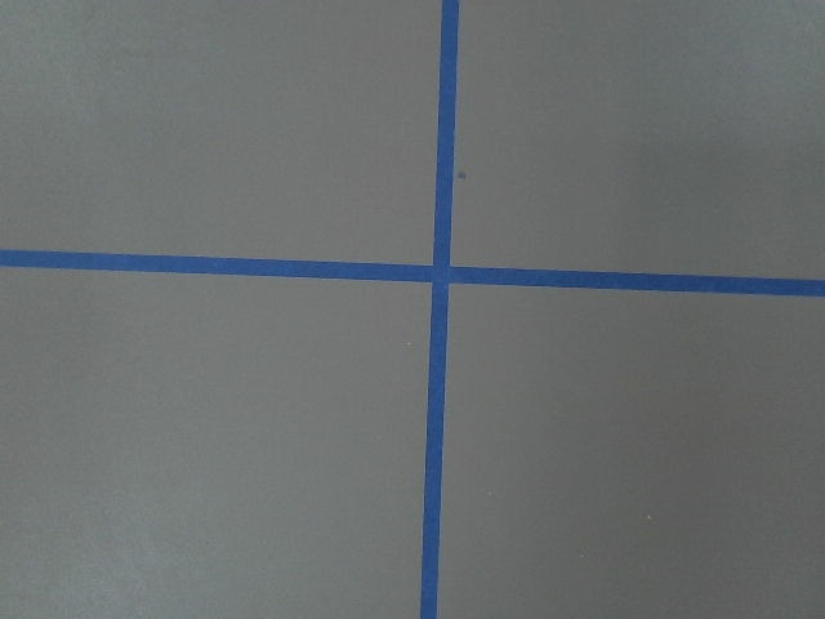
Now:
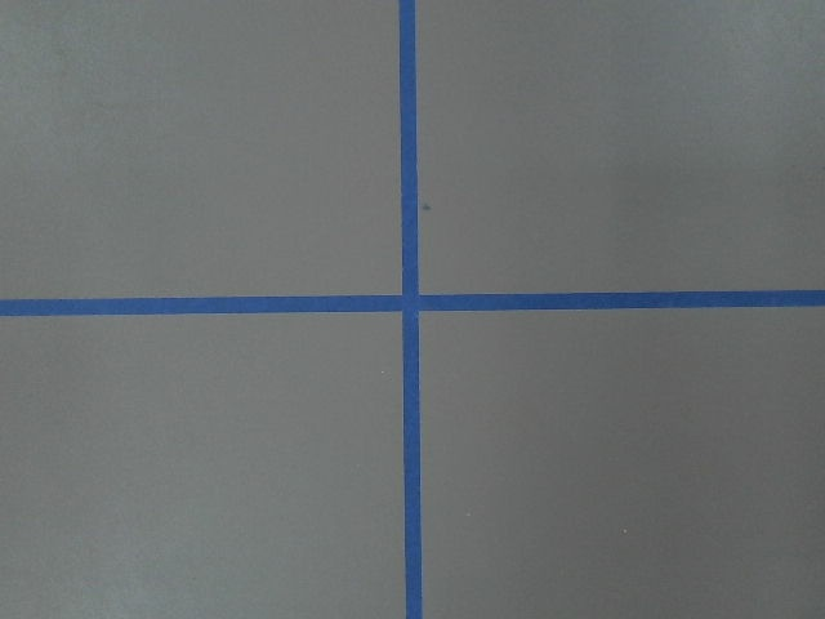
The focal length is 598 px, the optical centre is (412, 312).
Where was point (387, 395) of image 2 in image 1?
[412, 367]
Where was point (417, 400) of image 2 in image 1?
[442, 374]
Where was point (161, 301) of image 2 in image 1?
[183, 259]
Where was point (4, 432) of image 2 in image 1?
[18, 386]
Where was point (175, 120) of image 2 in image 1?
[204, 71]
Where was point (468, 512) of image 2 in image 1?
[488, 490]
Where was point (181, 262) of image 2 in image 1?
[205, 220]
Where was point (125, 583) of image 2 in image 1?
[137, 544]
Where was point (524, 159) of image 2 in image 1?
[566, 129]
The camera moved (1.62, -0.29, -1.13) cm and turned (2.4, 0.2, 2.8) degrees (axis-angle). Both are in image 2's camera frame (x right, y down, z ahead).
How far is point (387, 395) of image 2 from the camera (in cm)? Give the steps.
In image 1: (412, 367)
Lens distortion: small
Corrected for the turn = (412, 367) rotated by (-2.4, -0.2, -2.8) degrees = (413, 392)
Parallax in x = 413 - 387 = 26 px
Pixels from centre = 413 - 412 = 1 px
Depth = (focal length * move right - pixels from centre * move ahead) / parallax = (598 * 1.62 - 1 * (-1.13)) / 26 = (968.76 - (-1.13)) / 26 = 969.89 / 26 = 37.3 cm
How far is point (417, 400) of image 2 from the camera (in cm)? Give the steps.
In image 1: (442, 374)
Lens distortion: small
Corrected for the turn = (442, 374) rotated by (-2.4, -0.2, -2.8) degrees = (444, 398)
Parallax in x = 444 - 417 = 27 px
Pixels from centre = 444 - 412 = 32 px
Depth = (focal length * move right - pixels from centre * move ahead) / parallax = (598 * 1.62 - 32 * (-1.13)) / 27 = (968.76 - (-36.16)) / 27 = 1004.92 / 27 = 37.2 cm
